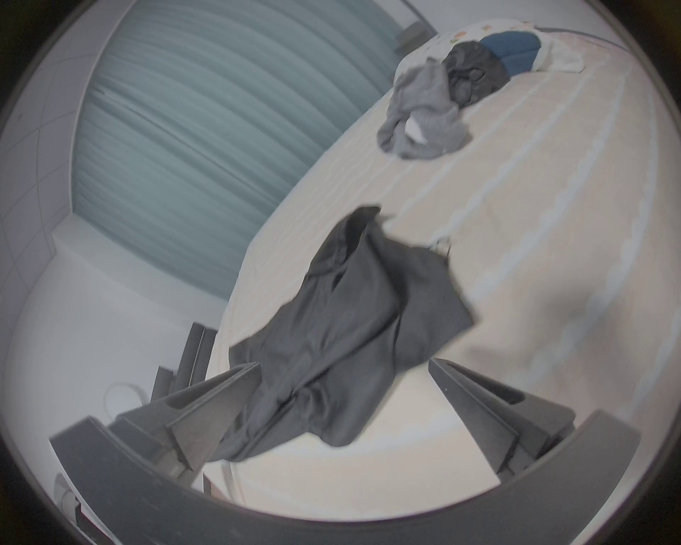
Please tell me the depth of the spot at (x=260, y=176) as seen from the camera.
Roughly 51.1 inches from the viewpoint.

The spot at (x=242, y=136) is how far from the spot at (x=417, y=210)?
The distance is about 58.6 inches.

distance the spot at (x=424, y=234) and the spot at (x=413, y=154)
It comes to 6.5 inches.

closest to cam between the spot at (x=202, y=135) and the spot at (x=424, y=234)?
The spot at (x=424, y=234) sits closer.

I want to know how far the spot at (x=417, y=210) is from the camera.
About 8.8 inches.

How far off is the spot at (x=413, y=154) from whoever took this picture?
10.2 inches.

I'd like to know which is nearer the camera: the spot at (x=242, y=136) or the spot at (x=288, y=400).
I'd say the spot at (x=288, y=400).

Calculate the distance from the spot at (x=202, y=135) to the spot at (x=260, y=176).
Best guess: 22.7 inches.

